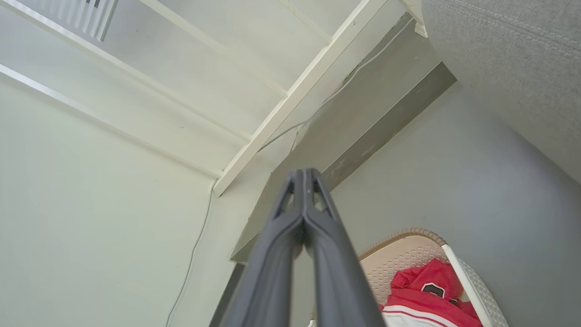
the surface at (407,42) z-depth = 73.2 centimeters
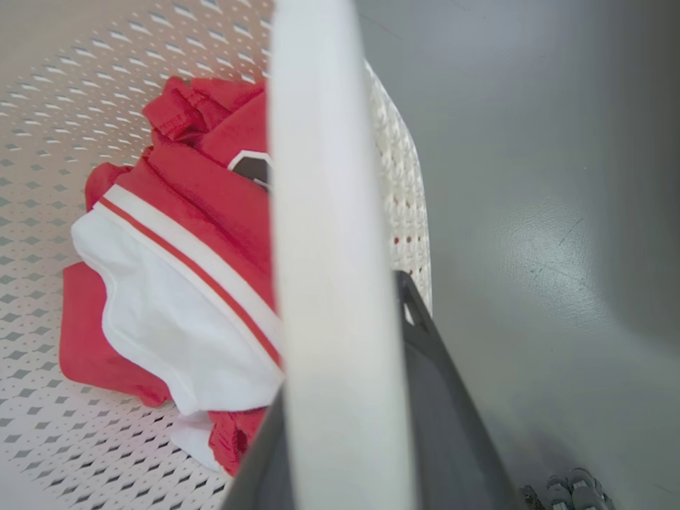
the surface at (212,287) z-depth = 13.5 centimeters
